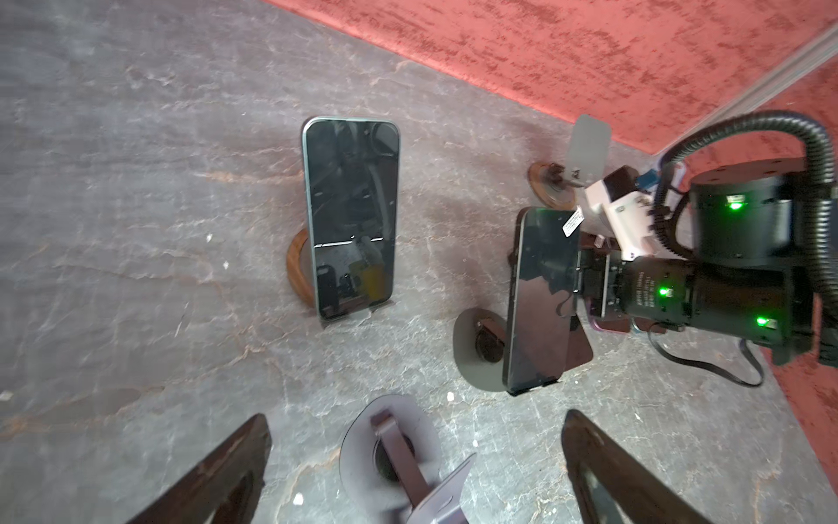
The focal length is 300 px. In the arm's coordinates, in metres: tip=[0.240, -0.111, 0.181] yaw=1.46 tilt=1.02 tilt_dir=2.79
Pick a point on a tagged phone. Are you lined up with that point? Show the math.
Tagged phone: pixel (350, 148)
Where the gripper would land, going straight down: (332, 436)
Error right in the image ≈ -0.027 m, after correcting for the viewing angle (in raw pixels, the point is right of the landing spot)
Error up in the image ≈ 0.158 m
Image right, in the arm's axes = (cos(yaw), sin(yaw)) = (cos(1.46), sin(1.46)) = (0.111, 0.994)
Image up, in the arm's axes = (-sin(yaw), cos(yaw)) = (-0.994, 0.111)
Move = error right * image right + error up * image up = -0.027 * (0.111, 0.994) + 0.158 * (-0.994, 0.111) = (-0.160, -0.009) m
Goal = tip + move = (0.240, -0.111) + (-0.160, -0.009) = (0.080, -0.120) m
Distance to move = sqrt((-0.160)^2 + (-0.009)^2) = 0.160 m
Lined up (within 0.02 m)? 0.160 >= 0.02, so no
